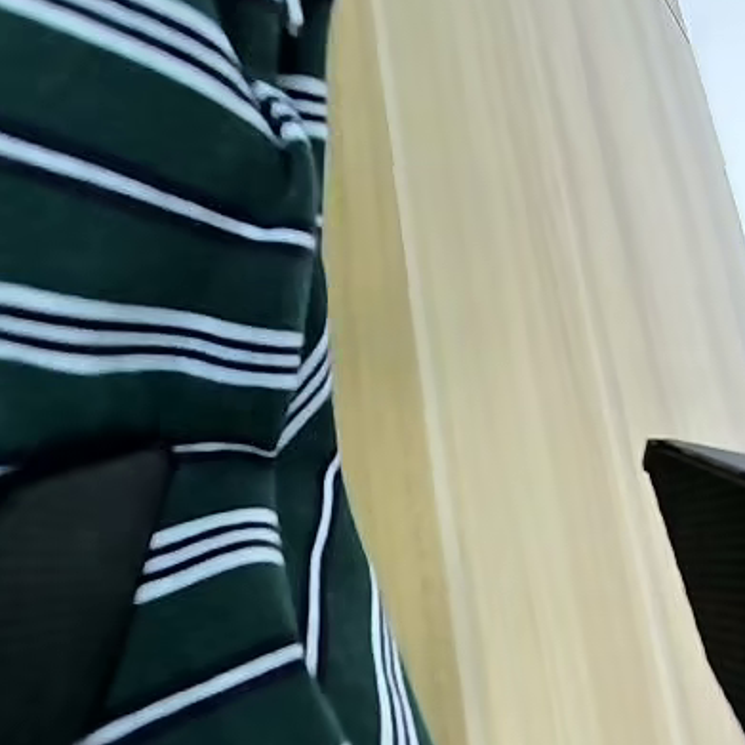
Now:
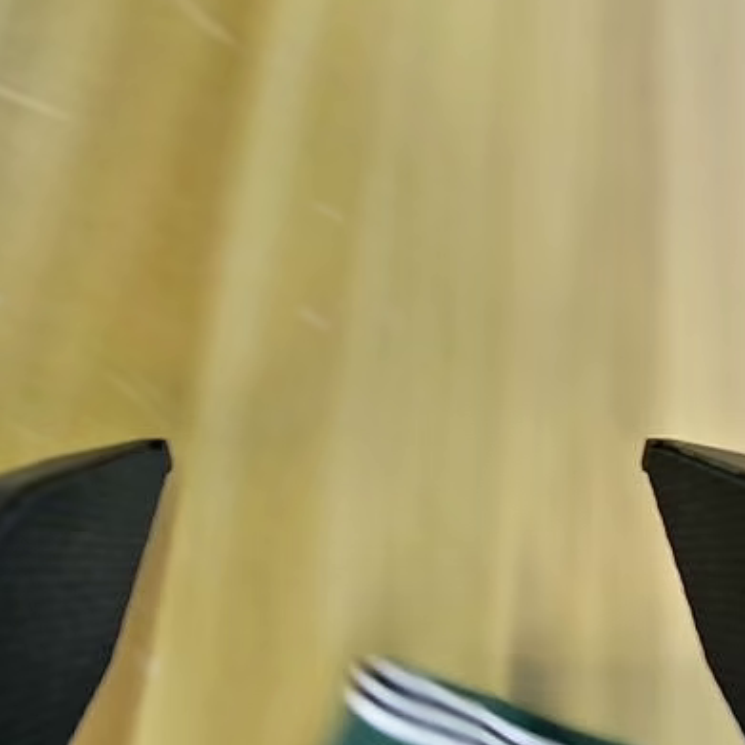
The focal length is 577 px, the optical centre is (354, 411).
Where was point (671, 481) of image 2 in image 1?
on the gripper
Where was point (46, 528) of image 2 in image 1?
on the gripper
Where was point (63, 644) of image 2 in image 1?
on the gripper
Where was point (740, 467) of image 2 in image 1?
on the gripper
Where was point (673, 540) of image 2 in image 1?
on the gripper
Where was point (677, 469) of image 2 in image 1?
on the gripper
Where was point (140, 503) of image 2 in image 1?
on the gripper
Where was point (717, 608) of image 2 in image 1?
on the gripper
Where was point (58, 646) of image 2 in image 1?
on the gripper
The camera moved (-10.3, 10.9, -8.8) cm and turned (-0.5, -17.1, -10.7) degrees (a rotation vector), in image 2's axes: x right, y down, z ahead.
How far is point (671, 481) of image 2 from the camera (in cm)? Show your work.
Same point in image 1: it moves with the camera, so can't triangulate
Depth by eye ≈ 9.1 cm
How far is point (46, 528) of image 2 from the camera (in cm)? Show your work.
Same point in image 1: it moves with the camera, so can't triangulate
Depth by eye ≈ 6.5 cm
